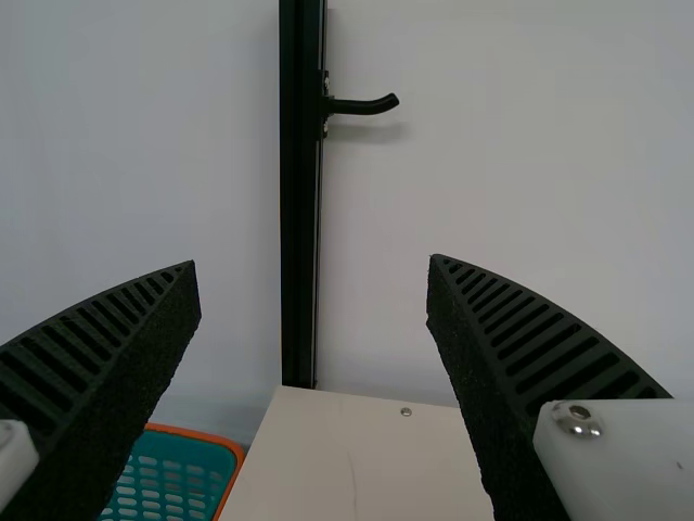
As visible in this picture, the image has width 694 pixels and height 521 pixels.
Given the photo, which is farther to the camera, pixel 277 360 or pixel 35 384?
pixel 277 360

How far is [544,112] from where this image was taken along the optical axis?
0.463 metres

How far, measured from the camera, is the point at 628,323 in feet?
1.765

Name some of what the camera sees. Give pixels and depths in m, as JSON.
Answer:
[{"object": "wall", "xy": [542, 163], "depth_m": 0.483}]

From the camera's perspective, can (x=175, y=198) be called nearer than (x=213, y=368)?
Yes

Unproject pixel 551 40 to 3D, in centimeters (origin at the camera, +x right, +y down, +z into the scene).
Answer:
(21.3, -22.2, 43.8)

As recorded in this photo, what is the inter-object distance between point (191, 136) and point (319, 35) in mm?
196

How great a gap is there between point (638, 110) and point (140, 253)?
2.056 ft

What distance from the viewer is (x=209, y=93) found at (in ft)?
1.593

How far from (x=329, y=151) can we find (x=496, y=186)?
0.201 m

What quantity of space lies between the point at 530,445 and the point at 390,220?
463 mm

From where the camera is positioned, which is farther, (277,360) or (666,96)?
(277,360)

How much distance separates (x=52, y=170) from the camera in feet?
1.775

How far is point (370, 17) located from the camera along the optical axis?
448mm

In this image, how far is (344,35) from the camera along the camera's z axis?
17.96 inches

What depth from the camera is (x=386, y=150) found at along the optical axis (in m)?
0.496

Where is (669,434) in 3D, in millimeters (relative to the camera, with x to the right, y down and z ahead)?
(48, 27, 62)

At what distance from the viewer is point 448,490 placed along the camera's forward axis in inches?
17.09
